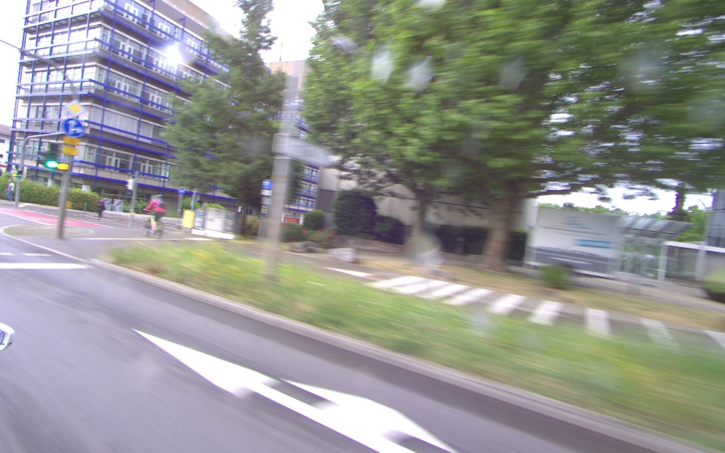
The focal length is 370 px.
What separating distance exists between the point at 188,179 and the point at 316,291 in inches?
500

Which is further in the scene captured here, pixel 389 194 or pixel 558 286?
pixel 389 194

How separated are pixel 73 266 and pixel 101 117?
37.6 m

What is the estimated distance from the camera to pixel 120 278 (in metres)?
7.56

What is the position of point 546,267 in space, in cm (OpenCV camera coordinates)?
(554, 90, 1134)

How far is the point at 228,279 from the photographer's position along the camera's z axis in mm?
7093

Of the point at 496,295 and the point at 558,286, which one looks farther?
the point at 558,286

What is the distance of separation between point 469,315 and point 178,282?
5.51 metres

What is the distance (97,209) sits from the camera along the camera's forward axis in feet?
118

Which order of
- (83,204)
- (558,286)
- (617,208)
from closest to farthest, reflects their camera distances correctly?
(558,286), (617,208), (83,204)

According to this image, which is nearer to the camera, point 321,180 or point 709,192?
point 709,192

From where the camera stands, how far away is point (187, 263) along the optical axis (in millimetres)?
8186

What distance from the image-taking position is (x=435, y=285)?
10347mm

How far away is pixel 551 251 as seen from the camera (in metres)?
13.0

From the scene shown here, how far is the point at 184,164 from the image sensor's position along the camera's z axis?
17.1 metres

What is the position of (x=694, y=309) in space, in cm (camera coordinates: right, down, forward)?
(930, 197, 1050)

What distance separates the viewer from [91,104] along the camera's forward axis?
120ft

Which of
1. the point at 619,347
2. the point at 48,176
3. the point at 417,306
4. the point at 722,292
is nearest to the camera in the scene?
the point at 619,347

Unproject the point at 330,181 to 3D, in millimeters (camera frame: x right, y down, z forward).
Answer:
(-2536, -4067, 28261)

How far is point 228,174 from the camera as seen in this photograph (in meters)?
16.9

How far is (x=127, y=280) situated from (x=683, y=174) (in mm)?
13757

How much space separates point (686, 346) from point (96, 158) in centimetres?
4668

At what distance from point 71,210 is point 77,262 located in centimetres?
2935
